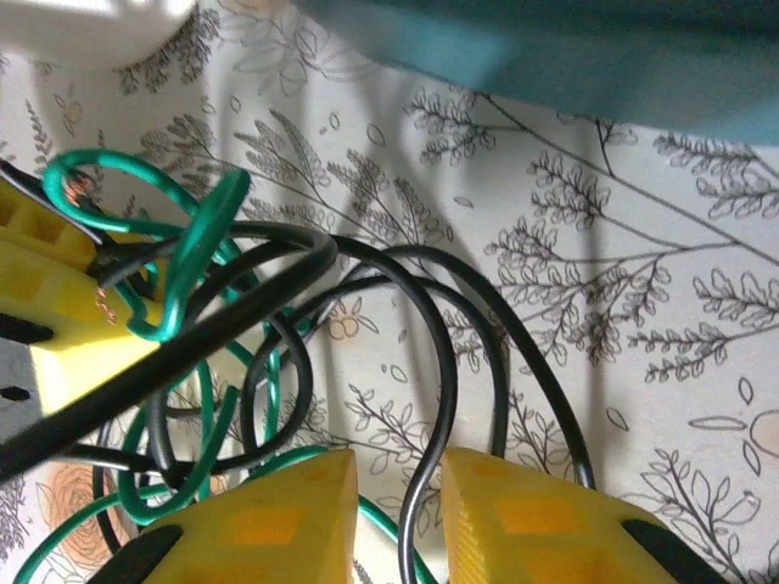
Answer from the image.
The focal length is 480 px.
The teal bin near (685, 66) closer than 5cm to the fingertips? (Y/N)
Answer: N
